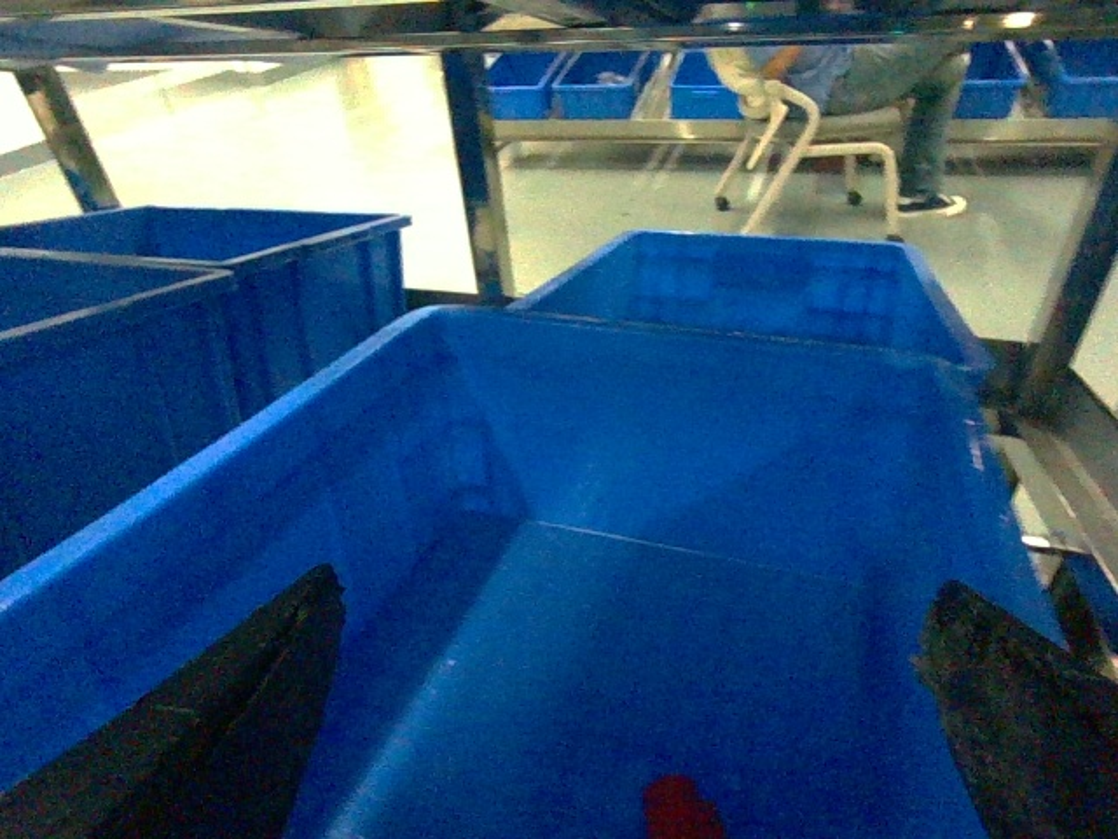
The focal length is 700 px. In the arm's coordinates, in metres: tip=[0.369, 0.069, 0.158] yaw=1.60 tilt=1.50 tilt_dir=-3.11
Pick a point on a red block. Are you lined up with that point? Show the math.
Red block: at (682, 811)
Where the gripper would land if it went straight down: below the picture
Gap right in the picture ≈ 0.022 m
Gap up in the picture ≈ 0.097 m
Picture right, in the arm's axes = (cos(yaw), sin(yaw)) = (cos(1.60), sin(1.60)) = (-0.029, 1.000)
Picture up, in the arm's axes = (-sin(yaw), cos(yaw)) = (-1.000, -0.029)
Move = gap right × picture right + gap up × picture up = 0.022 × (-0.029, 1.000) + 0.097 × (-1.000, -0.029) = (-0.098, 0.019) m
Goal = tip + move = (0.369, 0.069) + (-0.098, 0.019) = (0.271, 0.088) m
Distance to move = √((-0.098)² + 0.019²) = 0.100 m
Lined up (within 0.02 m)? 0.100 ≥ 0.02, so no
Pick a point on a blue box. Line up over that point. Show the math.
Blue box: at (421, 332)
Where the gripper would land if it went straight down: below the picture
Gap right in the picture ≈ -0.116 m
Gap up in the picture ≈ 0.334 m
Picture right, in the arm's axes = (cos(yaw), sin(yaw)) = (cos(1.60), sin(1.60)) = (-0.029, 1.000)
Picture up, in the arm's axes = (-sin(yaw), cos(yaw)) = (-1.000, -0.029)
Move = gap right × picture right + gap up × picture up = -0.116 × (-0.029, 1.000) + 0.334 × (-1.000, -0.029) = (-0.331, -0.126) m
Goal = tip + move = (0.369, 0.069) + (-0.331, -0.126) = (0.038, -0.057) m
Distance to move = √((-0.331)² + (-0.126)²) = 0.354 m
Lined up before moving (within 0.02 m)? 0.354 ≥ 0.02, so no
